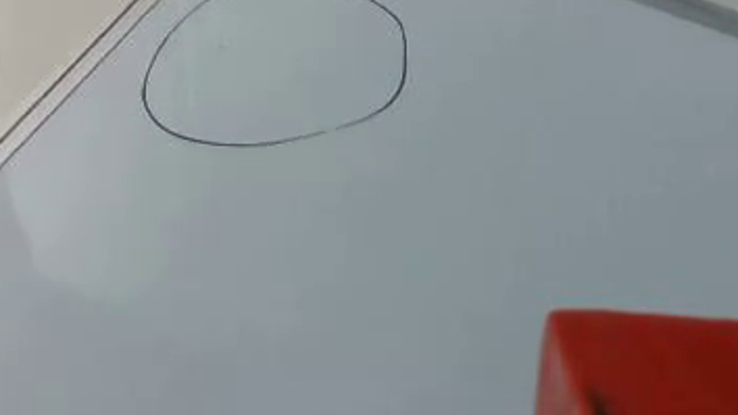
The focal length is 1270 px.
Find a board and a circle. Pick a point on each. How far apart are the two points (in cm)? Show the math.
Board: pixel (297, 334), depth ≈ 54.7 cm
Circle: pixel (276, 59), depth ≈ 64.3 cm
Offset in the image plane ≈ 13.7 cm
Depth offset = 64.3 − 54.7 = 9.6 cm
Straight-line distance = √(offset in the image plane² + depth offset²) = √(13.7² + 9.6²) = 16.7 cm
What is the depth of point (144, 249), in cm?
57.5
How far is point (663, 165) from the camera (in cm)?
60.1
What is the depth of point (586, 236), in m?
0.58
